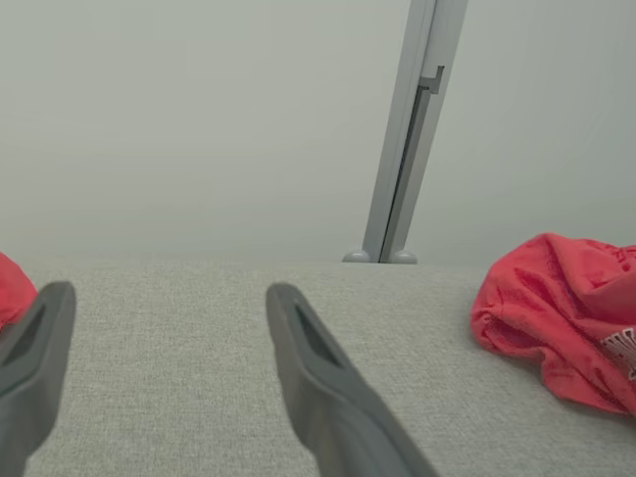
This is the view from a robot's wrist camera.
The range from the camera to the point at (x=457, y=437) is 27.3 cm.
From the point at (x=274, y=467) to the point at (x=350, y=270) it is 23.5 cm.
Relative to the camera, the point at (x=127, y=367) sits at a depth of 27.5 cm.
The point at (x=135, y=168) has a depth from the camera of 64.6 cm.
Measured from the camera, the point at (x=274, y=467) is 23.1 cm away.
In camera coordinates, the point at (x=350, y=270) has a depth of 44.8 cm.
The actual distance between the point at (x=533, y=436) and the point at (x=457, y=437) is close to 4.0 cm.
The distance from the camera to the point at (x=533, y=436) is 28.3 cm.
